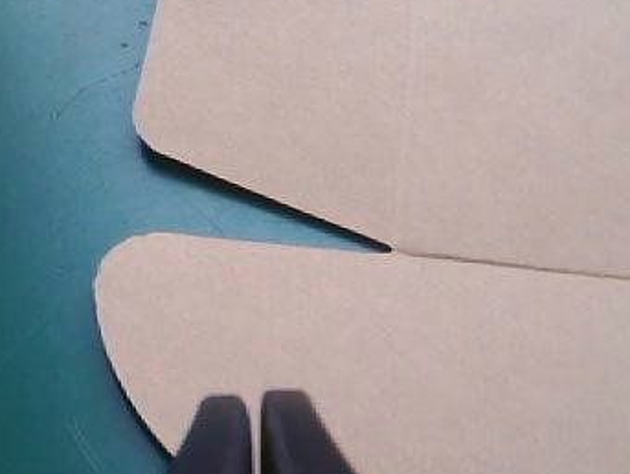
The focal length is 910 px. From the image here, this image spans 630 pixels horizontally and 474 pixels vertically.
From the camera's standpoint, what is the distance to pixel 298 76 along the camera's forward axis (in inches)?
13.61

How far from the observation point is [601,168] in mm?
320

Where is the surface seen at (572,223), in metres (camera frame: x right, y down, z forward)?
(0.084, -0.005, 0.308)

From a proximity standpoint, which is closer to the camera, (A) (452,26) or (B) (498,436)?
(B) (498,436)

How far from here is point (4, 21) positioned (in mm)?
365

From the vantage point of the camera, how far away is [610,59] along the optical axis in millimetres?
348

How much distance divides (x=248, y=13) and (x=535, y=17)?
0.11 m

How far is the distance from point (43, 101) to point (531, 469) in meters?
0.21

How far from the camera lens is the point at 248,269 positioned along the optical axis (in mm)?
299

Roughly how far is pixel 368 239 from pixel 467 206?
3.6cm

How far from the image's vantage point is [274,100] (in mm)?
339

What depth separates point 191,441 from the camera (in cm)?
10.1

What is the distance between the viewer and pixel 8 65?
0.35m

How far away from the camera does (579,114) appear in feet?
1.09

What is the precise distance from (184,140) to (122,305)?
0.07 metres

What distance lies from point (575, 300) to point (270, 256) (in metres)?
0.10

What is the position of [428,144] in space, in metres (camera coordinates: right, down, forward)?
(0.040, -0.033, 0.327)

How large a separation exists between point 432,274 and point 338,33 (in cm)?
11.4

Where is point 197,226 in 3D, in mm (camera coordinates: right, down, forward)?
(-40, -3, 308)
